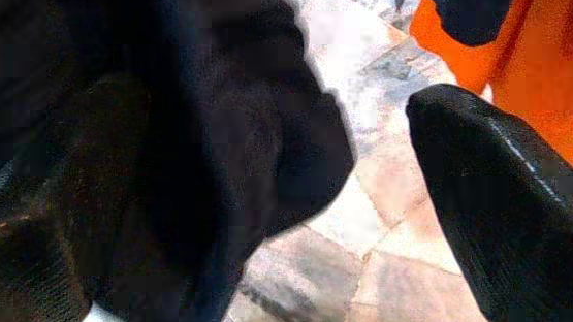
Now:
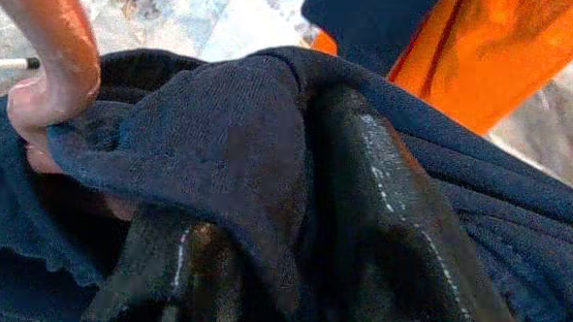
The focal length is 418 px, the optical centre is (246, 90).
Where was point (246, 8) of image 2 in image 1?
[324, 5]
